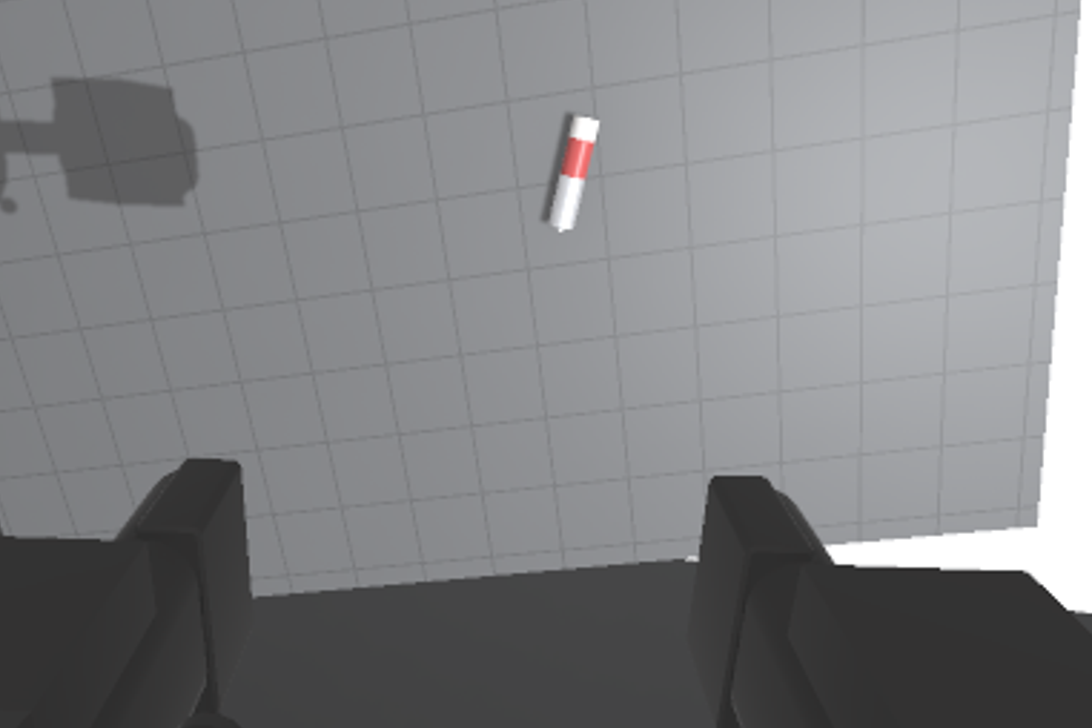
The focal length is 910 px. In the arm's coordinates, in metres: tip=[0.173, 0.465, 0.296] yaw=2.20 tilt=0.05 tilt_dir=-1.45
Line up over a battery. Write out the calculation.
Battery: pixel (574, 173)
Going straight down, the gripper lands at: (512, 227)
Error right in the picture: about 0.025 m
Error up in the picture: about 0.024 m
Picture right, in the arm's axes = (cos(yaw), sin(yaw)) = (cos(2.20), sin(2.20)) = (-0.589, 0.808)
Picture up, in the arm's axes = (-sin(yaw), cos(yaw)) = (-0.808, -0.589)
Move = error right * picture right + error up * picture up = 0.025 * (-0.589, 0.808) + 0.024 * (-0.808, -0.589) = (-0.034, 0.006) m
Target = tip + move = (0.173, 0.465) + (-0.034, 0.006) = (0.139, 0.471) m
Distance to move = sqrt((-0.034)^2 + 0.006^2) = 0.035 m
Lined up before moving (within 0.02 m)? 0.035 >= 0.02, so no
